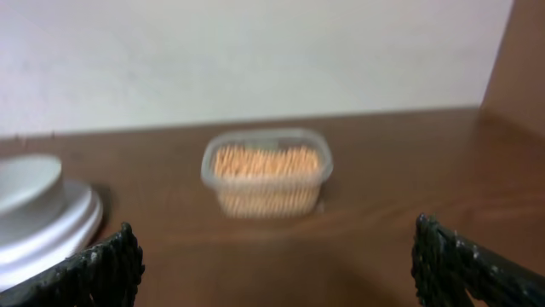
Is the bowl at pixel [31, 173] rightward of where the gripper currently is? Nope.
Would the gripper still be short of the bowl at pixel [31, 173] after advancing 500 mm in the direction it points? Nope.
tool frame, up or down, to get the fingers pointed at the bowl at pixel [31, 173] Down.
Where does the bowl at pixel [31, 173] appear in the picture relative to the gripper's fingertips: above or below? Above.
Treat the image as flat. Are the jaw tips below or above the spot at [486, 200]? Below.
